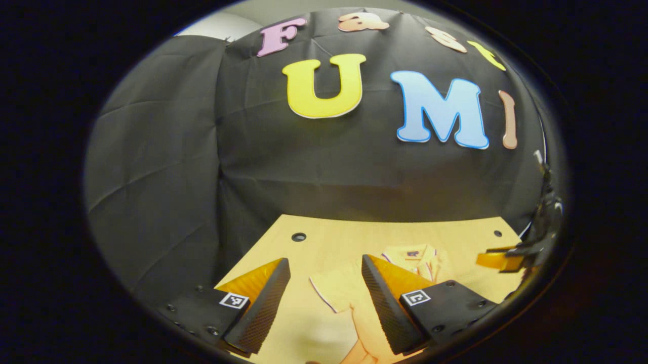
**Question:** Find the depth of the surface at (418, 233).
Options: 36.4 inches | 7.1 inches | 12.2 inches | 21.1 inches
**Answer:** 21.1 inches

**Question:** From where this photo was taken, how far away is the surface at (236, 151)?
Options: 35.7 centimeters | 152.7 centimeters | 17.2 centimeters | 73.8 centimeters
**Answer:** 73.8 centimeters

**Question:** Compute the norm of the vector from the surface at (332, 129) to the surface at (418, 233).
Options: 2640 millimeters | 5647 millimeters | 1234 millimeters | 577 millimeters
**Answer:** 577 millimeters

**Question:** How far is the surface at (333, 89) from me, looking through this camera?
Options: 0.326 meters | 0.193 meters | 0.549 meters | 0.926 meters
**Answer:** 0.549 meters

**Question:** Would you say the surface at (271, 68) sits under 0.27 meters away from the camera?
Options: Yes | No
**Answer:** No

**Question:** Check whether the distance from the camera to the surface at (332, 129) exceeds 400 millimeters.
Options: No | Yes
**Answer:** Yes

